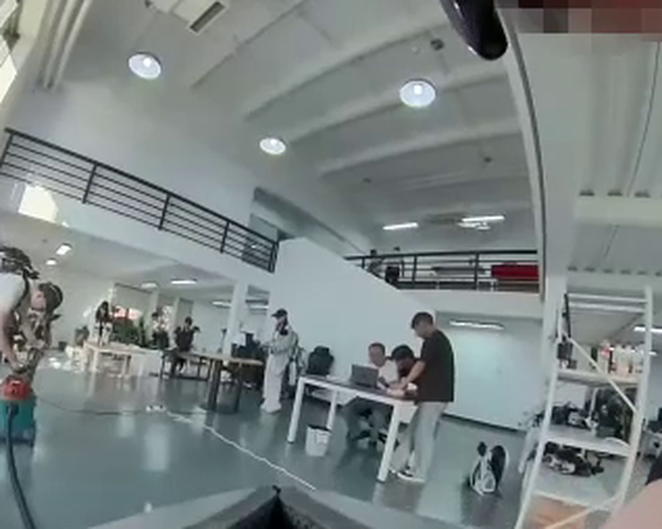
[request] Find the distance between the hose located at (x=21, y=496) and the point at (x=486, y=236).
[reply] 11.33 m.
[request] Find the distance between the point at (x=182, y=450) and the point at (x=344, y=188).
[reply] 9.05 m.
[request] Find the distance between the point at (x=450, y=178) and the point at (x=42, y=138).
[reply] 9.18 m.
[request] Find the distance between the point at (x=340, y=440) and the point at (x=44, y=396).
[reply] 3.60 m.
